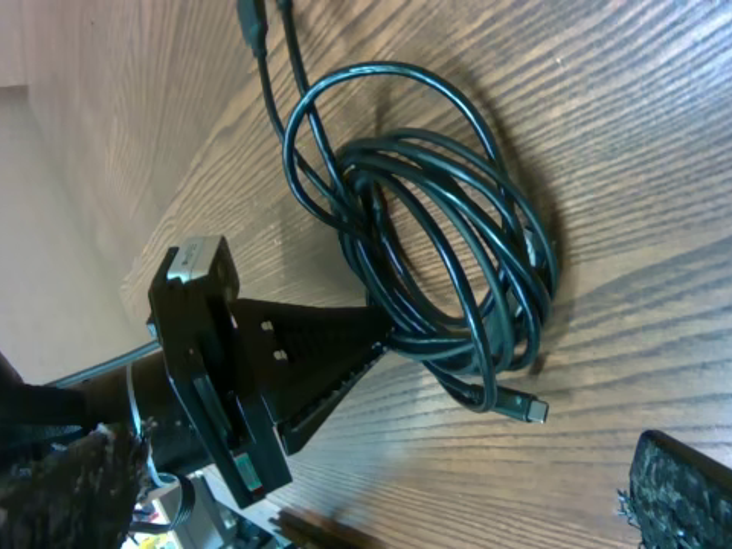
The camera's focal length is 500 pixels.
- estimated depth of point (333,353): 9.0 inches
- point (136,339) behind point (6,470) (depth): 28.6 inches
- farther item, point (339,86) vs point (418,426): Point (418,426)
